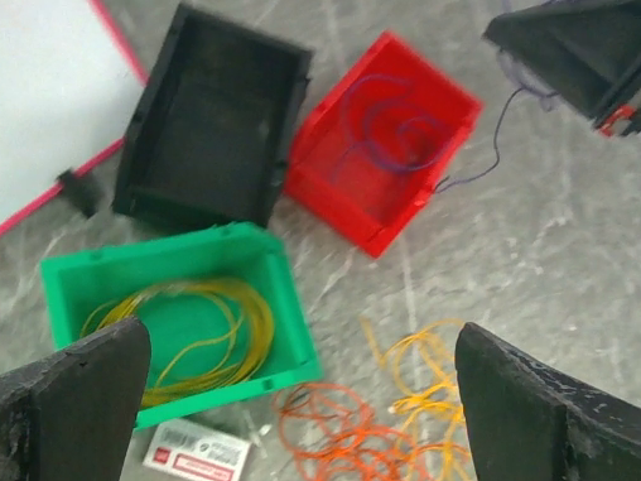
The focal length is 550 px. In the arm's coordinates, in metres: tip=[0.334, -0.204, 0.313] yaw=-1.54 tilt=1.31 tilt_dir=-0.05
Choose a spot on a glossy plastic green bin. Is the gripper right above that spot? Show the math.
Glossy plastic green bin: at (91, 278)
Where the gripper would land: (196, 434)
Offset right in the image ≈ -0.085 m
Offset up in the image ≈ 0.095 m
Image right, in the arm's axes = (cos(yaw), sin(yaw)) = (cos(-1.54), sin(-1.54)) = (0.031, -1.000)
Image up, in the arm's axes = (-sin(yaw), cos(yaw)) = (1.000, 0.031)
Move = offset right * image right + offset up * image up = -0.085 * (0.031, -1.000) + 0.095 * (1.000, 0.031) = (0.092, 0.088) m
Target = tip + move = (0.334, -0.204) + (0.092, 0.088) = (0.426, -0.116) m
Length of the move = sqrt(0.092^2 + 0.088^2) = 0.127 m
Lined up (within 0.02 m)? 0.127 >= 0.02, so no
